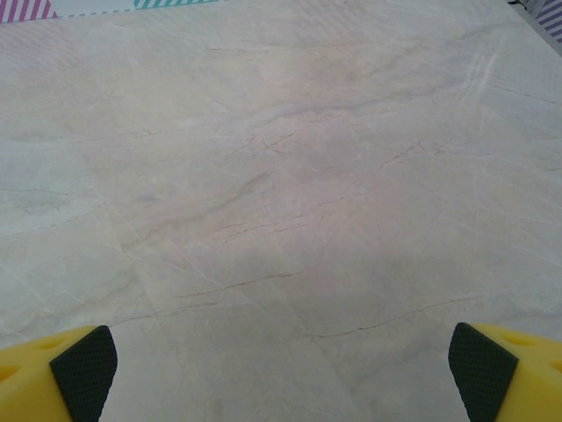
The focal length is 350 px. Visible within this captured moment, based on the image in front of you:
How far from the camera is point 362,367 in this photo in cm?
14.9

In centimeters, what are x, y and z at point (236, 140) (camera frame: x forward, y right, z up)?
(23.6, -2.7, 4.9)

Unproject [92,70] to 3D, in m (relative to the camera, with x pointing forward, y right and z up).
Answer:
(0.298, -0.161, 0.123)

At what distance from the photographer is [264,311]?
0.166 metres

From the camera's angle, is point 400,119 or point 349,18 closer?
point 400,119

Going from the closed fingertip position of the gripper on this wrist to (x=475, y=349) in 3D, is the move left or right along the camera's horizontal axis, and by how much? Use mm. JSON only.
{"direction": "right", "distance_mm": 46}

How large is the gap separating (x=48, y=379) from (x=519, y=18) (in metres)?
0.405

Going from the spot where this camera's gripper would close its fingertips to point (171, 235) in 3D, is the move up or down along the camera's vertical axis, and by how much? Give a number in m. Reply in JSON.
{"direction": "up", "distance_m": 0.022}

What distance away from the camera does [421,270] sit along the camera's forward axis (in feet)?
0.568

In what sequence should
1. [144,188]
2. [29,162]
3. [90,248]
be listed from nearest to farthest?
[90,248] → [144,188] → [29,162]

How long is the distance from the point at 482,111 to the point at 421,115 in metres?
0.043

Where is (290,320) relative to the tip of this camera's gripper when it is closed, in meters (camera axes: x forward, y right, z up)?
(0.070, 0.005, -0.016)

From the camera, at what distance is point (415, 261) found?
0.577 ft

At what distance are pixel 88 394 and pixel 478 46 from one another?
0.344m

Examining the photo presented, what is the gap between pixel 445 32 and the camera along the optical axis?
29.8 cm

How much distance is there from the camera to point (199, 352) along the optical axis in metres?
0.157

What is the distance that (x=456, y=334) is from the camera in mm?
90

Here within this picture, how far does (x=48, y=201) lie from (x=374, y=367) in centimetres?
21.1

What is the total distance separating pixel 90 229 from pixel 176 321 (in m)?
0.082

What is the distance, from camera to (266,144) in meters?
0.232

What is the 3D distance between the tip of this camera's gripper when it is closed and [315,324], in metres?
0.072

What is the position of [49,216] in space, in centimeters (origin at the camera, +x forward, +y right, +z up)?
(20.8, -13.8, -0.3)

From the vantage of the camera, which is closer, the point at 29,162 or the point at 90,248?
the point at 90,248

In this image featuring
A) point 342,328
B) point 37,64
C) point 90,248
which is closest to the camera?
point 342,328

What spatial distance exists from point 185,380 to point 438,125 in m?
0.216

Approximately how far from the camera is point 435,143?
8.77 inches

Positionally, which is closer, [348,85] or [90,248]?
[90,248]
